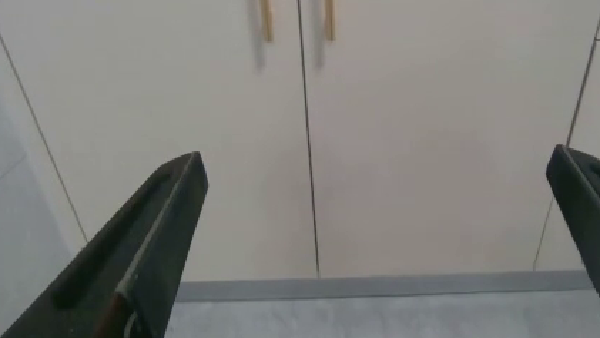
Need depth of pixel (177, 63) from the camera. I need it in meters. Its depth is about 0.631 m.
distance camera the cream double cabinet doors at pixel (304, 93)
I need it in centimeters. That's 64.6 cm.
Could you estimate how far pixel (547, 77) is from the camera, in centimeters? I'd say 61.4 cm.
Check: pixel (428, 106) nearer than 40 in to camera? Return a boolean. True
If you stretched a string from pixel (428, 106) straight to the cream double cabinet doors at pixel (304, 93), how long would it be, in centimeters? That's roughly 17.5 cm.
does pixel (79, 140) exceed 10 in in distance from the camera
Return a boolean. True
